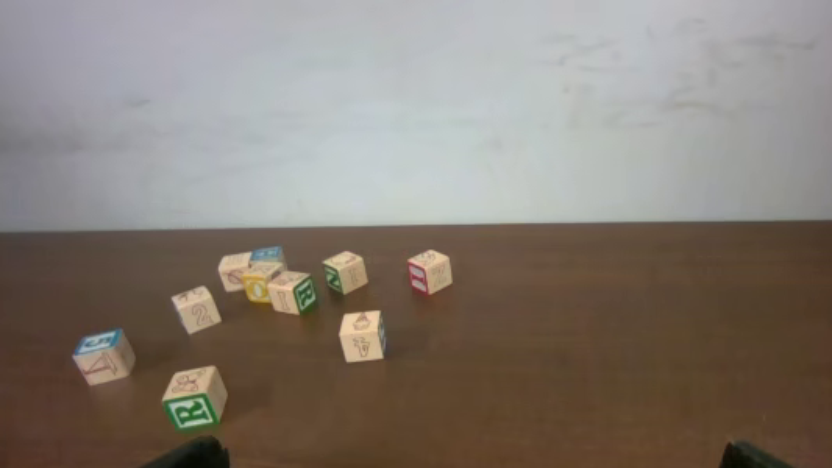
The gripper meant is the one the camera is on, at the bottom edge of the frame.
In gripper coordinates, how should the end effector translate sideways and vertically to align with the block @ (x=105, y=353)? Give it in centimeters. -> In the gripper's frame, pointing the fingers straight at the block @ (x=105, y=353) calls for a shift of 29.5 cm to the left and 15.1 cm down.
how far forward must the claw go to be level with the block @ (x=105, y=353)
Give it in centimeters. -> The remaining forward travel before the fingers are even with the block @ (x=105, y=353) is 26.8 cm.
